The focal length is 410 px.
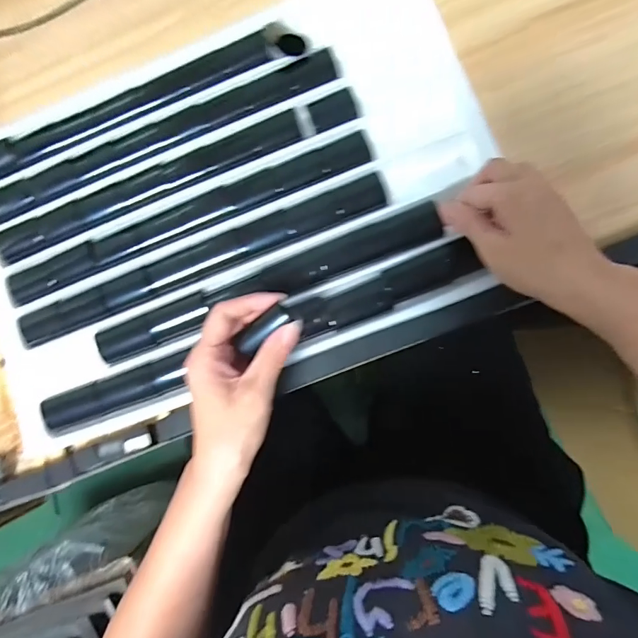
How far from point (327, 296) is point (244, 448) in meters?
0.157

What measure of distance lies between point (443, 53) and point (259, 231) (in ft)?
0.776

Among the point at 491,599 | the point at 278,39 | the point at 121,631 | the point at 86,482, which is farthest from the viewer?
the point at 86,482

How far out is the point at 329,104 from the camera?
0.396m

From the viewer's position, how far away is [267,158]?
39.5 cm

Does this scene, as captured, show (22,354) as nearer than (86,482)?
Yes

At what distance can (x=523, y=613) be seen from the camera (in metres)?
0.208

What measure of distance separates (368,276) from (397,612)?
0.250 meters

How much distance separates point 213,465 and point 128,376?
0.145m

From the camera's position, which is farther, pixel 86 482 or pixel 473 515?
pixel 86 482

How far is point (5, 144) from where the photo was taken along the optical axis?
0.407 metres

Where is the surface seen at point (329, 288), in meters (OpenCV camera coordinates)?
(0.008, -0.028, 0.379)

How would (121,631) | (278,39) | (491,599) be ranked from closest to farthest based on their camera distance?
(491,599)
(121,631)
(278,39)

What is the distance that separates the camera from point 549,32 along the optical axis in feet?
1.366

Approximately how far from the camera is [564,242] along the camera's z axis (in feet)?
0.959

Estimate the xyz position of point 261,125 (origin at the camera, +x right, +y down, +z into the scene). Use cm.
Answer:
(-5.8, -19.0, 40.0)

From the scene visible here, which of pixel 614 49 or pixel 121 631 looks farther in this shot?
pixel 614 49

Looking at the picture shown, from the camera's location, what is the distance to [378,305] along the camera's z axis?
374mm

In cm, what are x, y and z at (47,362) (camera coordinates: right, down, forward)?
(-27.8, 4.4, 39.9)

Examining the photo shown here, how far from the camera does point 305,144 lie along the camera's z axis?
0.396 meters

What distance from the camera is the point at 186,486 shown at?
0.976 feet

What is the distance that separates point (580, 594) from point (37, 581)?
2.384 ft

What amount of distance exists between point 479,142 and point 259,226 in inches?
8.44
